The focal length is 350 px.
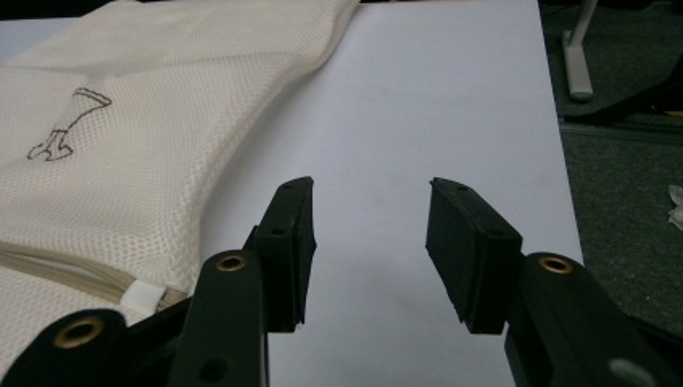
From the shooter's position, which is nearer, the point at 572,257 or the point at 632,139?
the point at 572,257

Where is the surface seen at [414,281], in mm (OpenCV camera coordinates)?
(35, 42, 167)

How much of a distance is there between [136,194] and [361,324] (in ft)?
0.557

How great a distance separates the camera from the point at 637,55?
140.0 cm

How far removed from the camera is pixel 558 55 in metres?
1.481

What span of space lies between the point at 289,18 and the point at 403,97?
0.627 feet

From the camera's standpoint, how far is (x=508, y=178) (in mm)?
200

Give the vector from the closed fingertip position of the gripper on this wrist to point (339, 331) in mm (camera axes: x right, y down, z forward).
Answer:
(-10, 56, 45)

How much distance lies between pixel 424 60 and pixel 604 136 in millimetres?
1146

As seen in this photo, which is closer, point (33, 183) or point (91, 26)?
point (33, 183)

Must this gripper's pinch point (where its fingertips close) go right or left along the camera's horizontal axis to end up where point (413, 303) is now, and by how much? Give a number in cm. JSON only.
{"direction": "right", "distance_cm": 2.4}

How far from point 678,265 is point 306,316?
3.501ft

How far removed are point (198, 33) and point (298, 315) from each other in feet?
1.309

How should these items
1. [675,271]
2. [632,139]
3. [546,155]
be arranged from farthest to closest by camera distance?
[632,139], [675,271], [546,155]

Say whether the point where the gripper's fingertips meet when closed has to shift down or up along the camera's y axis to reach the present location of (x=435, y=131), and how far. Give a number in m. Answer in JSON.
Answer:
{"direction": "up", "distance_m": 0.048}

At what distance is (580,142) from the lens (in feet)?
3.686

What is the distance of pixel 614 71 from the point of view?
135.3 cm

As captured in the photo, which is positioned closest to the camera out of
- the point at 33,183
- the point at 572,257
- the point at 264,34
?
the point at 572,257

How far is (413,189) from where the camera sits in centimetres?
20.4

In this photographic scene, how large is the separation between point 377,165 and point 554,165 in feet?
0.336

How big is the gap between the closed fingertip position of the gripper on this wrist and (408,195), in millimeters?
94

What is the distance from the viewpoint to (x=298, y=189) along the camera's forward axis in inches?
3.76

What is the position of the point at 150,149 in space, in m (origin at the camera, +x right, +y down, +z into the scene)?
(-0.139, -0.032, 0.255)

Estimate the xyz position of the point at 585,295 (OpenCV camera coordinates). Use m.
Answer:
(0.043, 0.018, 0.061)

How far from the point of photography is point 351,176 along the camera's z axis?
218 millimetres

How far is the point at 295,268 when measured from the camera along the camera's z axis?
0.253 ft

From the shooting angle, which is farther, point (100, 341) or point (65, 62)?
point (65, 62)
